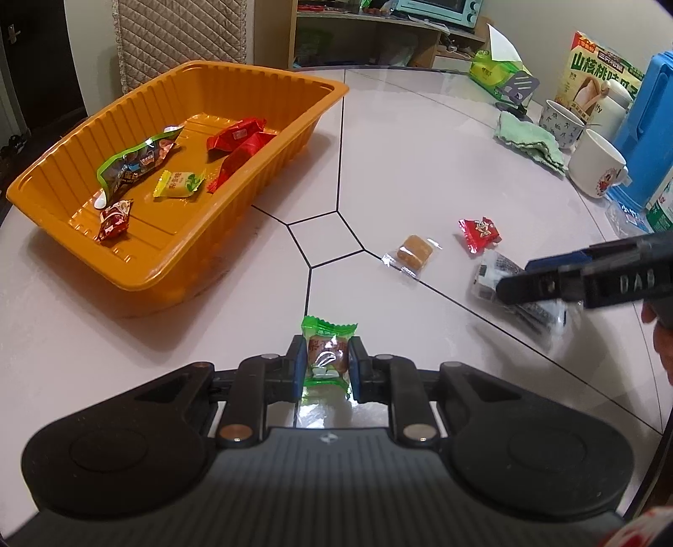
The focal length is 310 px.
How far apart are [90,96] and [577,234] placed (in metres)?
1.519

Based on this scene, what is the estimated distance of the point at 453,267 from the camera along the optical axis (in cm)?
24.0

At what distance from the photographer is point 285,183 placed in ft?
0.906

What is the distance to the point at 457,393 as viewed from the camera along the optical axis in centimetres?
7.6

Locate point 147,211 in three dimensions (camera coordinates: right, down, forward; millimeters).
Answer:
(-157, -48, 236)

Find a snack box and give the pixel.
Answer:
[597,72]

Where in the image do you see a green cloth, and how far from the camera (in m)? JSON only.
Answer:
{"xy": [530, 143], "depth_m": 0.367}

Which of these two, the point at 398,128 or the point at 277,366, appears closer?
the point at 277,366

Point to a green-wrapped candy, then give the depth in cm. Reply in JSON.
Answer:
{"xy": [327, 354], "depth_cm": 14.2}

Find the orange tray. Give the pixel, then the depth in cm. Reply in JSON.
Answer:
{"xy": [269, 76], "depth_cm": 28.8}

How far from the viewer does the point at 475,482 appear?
4.2 centimetres

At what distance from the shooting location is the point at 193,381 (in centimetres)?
8.0

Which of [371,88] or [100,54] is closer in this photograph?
[371,88]

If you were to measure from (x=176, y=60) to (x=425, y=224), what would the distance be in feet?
3.226

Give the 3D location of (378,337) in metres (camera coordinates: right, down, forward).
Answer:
(0.032, 0.046, 0.197)

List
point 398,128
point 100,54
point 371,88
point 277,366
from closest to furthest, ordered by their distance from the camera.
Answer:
point 277,366, point 398,128, point 371,88, point 100,54

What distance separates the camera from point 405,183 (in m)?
0.296

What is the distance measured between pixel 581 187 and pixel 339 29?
4.074 ft

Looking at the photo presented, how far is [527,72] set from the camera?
48.4cm

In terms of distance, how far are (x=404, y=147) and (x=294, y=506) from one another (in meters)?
0.357

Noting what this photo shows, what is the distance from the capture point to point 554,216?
1.009 ft

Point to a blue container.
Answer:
[652,126]
